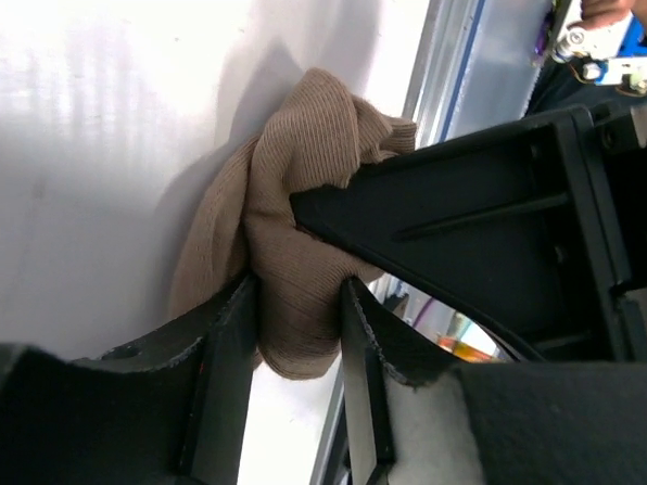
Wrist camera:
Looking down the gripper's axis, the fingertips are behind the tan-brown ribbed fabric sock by 1.5 cm.
